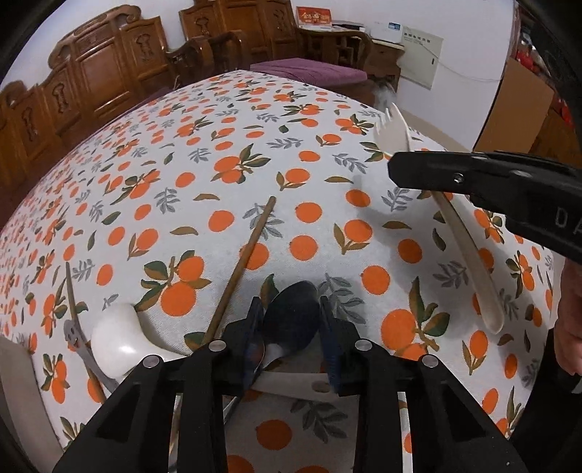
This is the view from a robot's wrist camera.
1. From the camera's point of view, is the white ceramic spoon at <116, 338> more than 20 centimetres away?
Nope
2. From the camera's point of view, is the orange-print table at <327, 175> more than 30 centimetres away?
Nope
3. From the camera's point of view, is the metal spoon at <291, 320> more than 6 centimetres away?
Yep
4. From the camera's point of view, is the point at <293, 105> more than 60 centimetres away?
Nope
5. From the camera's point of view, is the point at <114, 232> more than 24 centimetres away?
Nope
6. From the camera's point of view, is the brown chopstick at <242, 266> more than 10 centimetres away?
Yep
